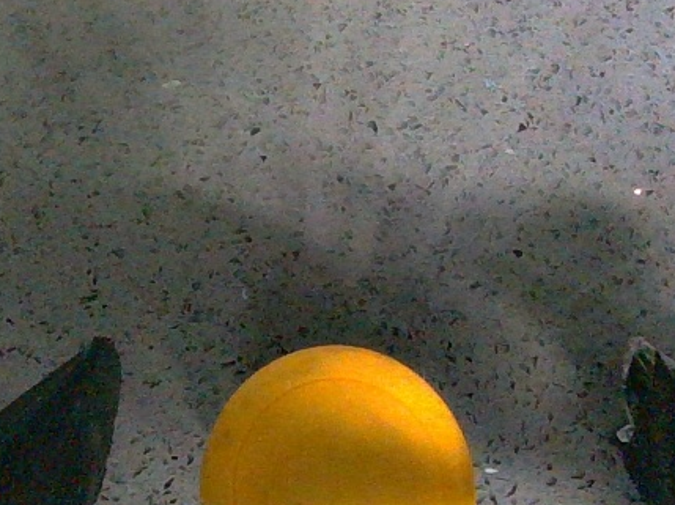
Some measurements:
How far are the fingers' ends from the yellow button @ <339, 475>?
2.4cm
